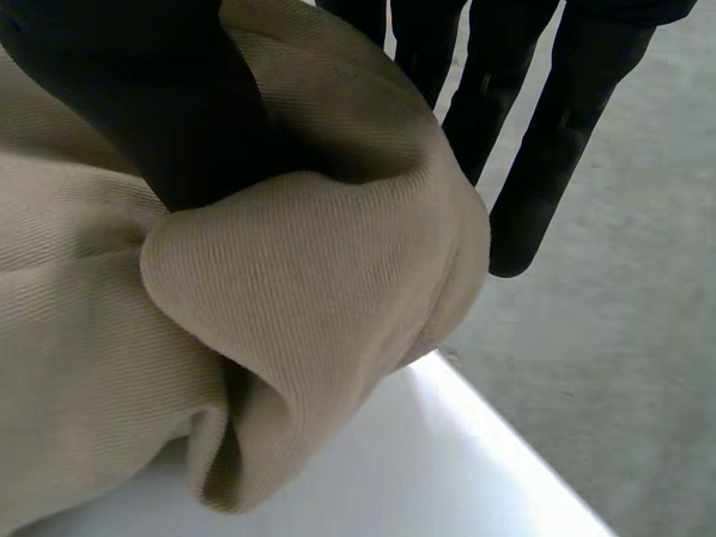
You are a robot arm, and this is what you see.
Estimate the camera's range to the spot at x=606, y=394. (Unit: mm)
It's about 675 millimeters away.

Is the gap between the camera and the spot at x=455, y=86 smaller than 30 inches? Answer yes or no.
Yes.

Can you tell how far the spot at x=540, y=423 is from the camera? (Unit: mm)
659 millimeters or so.

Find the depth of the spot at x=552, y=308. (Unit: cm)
About 61 centimeters from the camera.

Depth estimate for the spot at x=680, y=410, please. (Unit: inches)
Estimated at 28 inches.

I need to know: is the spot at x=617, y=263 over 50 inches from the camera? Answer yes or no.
No.

